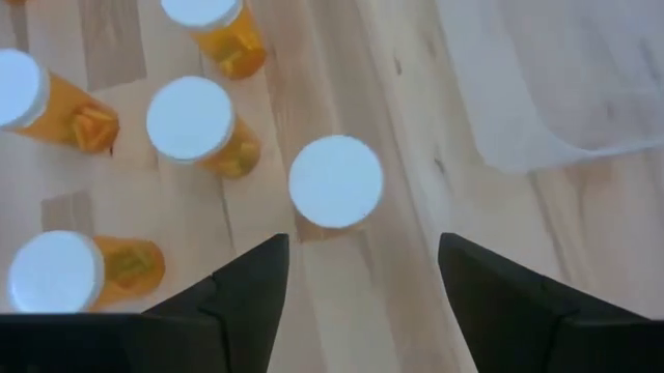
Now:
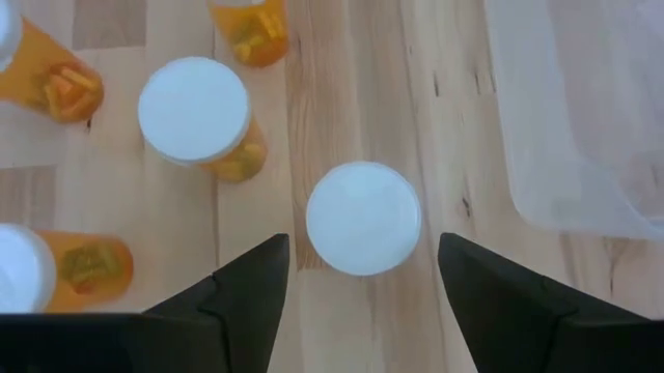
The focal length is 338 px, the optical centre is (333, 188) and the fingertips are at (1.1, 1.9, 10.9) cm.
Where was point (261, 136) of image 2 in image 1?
[252, 135]
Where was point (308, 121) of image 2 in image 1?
[291, 116]
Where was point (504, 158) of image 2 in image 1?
[467, 116]
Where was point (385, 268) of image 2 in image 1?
[362, 216]
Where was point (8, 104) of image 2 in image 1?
[45, 143]
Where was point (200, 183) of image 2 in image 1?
[207, 184]
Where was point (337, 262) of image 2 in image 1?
[319, 219]
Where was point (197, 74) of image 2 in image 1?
[189, 90]
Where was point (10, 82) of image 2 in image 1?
[45, 125]
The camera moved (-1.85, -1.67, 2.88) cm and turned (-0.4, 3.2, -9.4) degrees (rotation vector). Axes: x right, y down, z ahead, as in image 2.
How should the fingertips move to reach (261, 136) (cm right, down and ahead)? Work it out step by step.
Same point in image 1: (252, 135)
Lens distortion: small
Corrected for the turn = (252, 135) rotated by (0.4, -3.2, 9.4) degrees = (242, 118)
Shift in x = 242 - 261 = -19 px
Pixels from centre = 242 - 333 = -91 px
Depth = (focal length * move right - pixels from centre * move ahead) / shift = (338 * (-1.85) - (-91) * 2.88) / (-19) = (-625.3 - (-262.08)) / (-19) = -363.22 / (-19) = 19.1 cm
Right of the camera = (x - centre x) * depth / focal length = (261 - 333) * 19.1 / 338 = -4.1 cm
Down from the camera = (y - centre y) * depth / focal length = (136 - 188) * 19.1 / 338 = -2.9 cm
From the fingertips = (right, down, depth) - fingertips = (-4.1, -2.9, 19.1) - (1.1, 1.9, 10.9) = (-5.2, -4.8, 8.2) cm
Between the fingers? no
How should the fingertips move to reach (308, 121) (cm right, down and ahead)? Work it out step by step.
Same point in image 1: (291, 116)
Lens distortion: small
Corrected for the turn = (291, 116) rotated by (0.4, -3.2, 9.4) degrees = (284, 105)
Shift in x = 284 - 308 = -24 px
Pixels from centre = 284 - 333 = -49 px
Depth = (focal length * move right - pixels from centre * move ahead) / shift = (338 * (-1.85) - (-49) * 2.88) / (-24) = (-625.3 - (-141.12)) / (-24) = -484.18 / (-24) = 20.2 cm
Right of the camera = (x - centre x) * depth / focal length = (308 - 333) * 20.2 / 338 = -1.5 cm
Down from the camera = (y - centre y) * depth / focal length = (121 - 188) * 20.2 / 338 = -4.0 cm
From the fingertips = (right, down, depth) - fingertips = (-1.5, -4.0, 20.2) - (1.1, 1.9, 10.9) = (-2.6, -5.9, 9.3) cm
Between the fingers? no
